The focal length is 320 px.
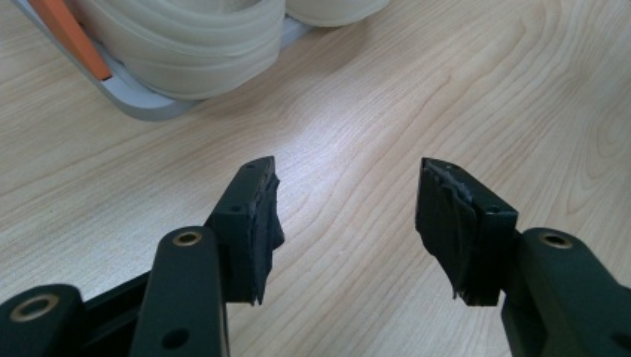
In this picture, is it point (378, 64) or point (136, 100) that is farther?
point (378, 64)

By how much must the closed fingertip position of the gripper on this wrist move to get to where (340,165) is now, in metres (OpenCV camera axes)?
(0.005, -0.010, 0.083)

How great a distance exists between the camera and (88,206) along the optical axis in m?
0.150

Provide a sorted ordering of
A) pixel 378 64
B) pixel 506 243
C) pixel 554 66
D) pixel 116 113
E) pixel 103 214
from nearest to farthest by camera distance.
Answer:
pixel 506 243 → pixel 103 214 → pixel 116 113 → pixel 378 64 → pixel 554 66

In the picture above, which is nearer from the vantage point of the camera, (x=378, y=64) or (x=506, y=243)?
(x=506, y=243)

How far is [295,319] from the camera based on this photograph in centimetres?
15.4

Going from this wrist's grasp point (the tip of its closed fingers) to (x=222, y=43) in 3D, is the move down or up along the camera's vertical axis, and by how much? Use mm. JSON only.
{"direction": "up", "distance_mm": 61}

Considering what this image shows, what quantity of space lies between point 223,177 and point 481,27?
0.269 metres

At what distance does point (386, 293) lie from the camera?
0.170m

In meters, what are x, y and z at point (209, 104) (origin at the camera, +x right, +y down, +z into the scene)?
(-0.062, -0.043, 0.188)

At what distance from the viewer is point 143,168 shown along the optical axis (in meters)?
0.164

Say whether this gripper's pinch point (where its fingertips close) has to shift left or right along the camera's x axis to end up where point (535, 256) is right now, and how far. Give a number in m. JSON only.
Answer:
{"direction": "right", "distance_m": 0.032}

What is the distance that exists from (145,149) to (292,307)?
0.110 metres

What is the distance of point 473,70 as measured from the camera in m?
0.263

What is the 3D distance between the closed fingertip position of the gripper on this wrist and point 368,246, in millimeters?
78

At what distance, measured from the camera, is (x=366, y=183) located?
0.636 ft

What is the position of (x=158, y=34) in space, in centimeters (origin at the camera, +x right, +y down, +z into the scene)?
(-6.6, -6.1, 13.6)

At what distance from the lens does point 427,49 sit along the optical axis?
25.9 cm

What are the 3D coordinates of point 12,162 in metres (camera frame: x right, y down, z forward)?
(-0.141, -0.007, 0.149)

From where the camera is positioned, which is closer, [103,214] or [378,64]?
[103,214]

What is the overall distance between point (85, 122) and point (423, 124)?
20.3 centimetres

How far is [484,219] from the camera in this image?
0.221 ft

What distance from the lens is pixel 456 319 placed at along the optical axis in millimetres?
174

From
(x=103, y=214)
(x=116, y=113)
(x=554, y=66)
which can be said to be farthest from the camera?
(x=554, y=66)

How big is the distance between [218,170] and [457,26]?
24.5 centimetres

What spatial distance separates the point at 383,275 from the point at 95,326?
13.8cm
